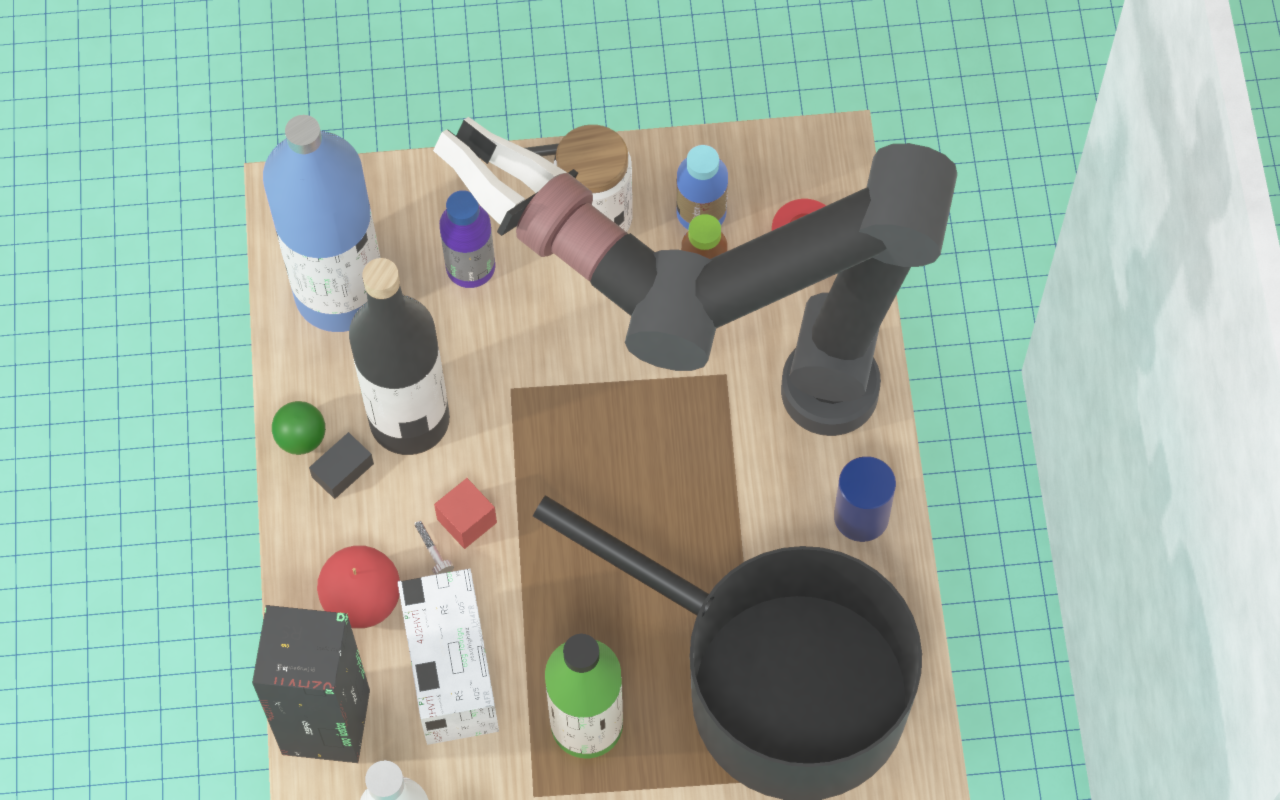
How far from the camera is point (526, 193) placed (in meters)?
2.757

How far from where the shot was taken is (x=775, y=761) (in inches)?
94.61

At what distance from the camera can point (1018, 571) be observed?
3.330 m

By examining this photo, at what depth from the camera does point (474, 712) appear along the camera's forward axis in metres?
2.473

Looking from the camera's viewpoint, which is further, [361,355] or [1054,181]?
[1054,181]

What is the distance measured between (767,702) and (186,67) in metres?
1.454

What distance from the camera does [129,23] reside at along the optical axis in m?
3.643

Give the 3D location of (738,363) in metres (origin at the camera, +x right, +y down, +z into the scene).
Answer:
(0.093, -0.034, 2.682)

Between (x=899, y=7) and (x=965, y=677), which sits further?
(x=899, y=7)

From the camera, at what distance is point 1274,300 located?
88.59 inches

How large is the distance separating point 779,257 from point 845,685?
0.456m

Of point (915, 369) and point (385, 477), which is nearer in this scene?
point (385, 477)

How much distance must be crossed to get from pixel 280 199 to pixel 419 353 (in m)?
0.182

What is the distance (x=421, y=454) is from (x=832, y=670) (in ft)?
1.420

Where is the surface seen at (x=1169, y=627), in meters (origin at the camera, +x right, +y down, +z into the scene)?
(0.506, 0.218, 2.718)

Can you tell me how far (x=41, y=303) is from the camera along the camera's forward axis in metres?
3.481

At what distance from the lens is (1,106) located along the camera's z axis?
3.594m
